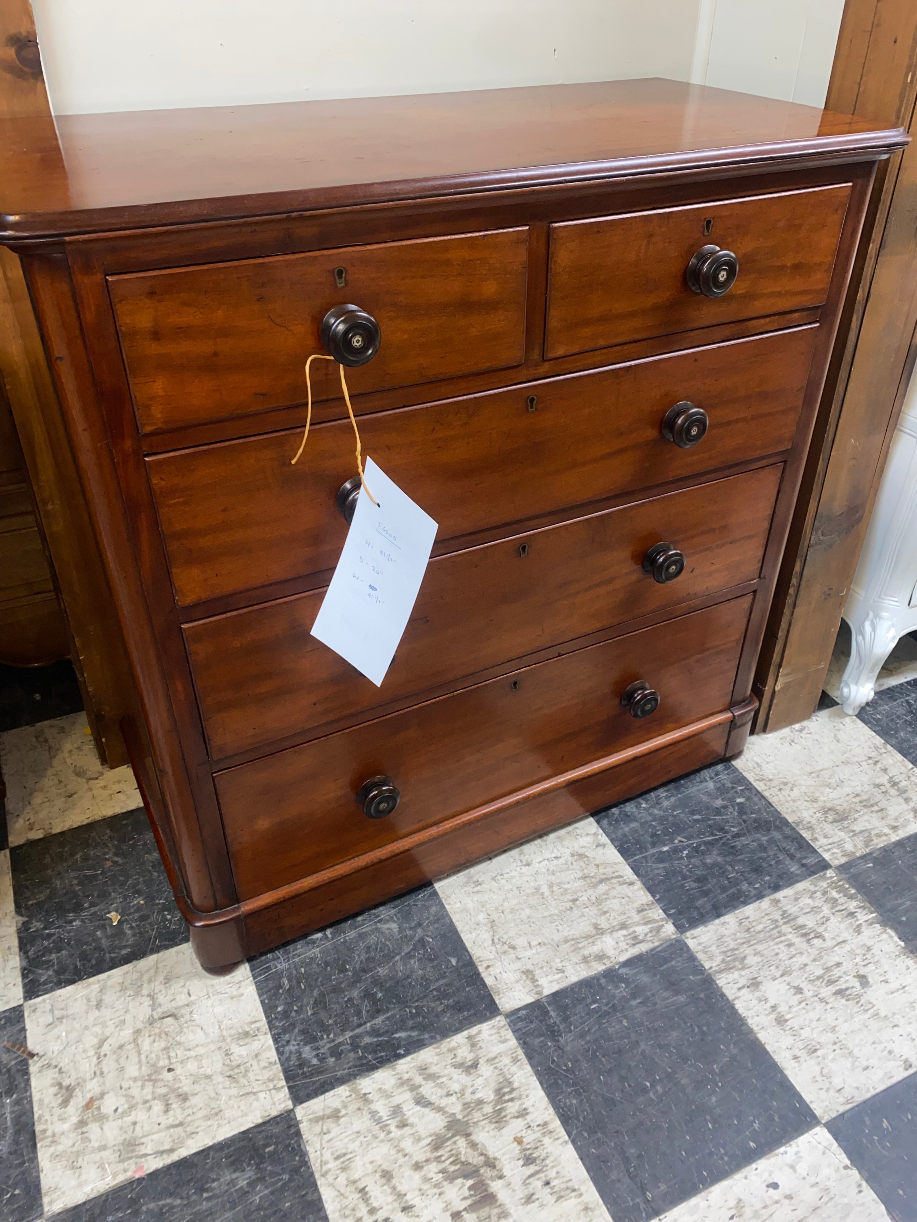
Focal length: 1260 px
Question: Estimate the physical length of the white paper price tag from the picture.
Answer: It comes to about 0.20 m.

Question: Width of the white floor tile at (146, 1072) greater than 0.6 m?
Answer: No

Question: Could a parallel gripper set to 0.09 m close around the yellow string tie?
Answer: Yes

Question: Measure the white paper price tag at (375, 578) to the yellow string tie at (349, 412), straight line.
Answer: The distance is about 0.18 m.

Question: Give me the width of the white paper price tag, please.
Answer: The white paper price tag: about 0.09 m.

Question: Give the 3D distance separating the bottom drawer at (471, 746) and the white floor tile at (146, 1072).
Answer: Estimated: 0.55 m.

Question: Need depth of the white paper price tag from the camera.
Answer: I'd estimate 1.33 m.

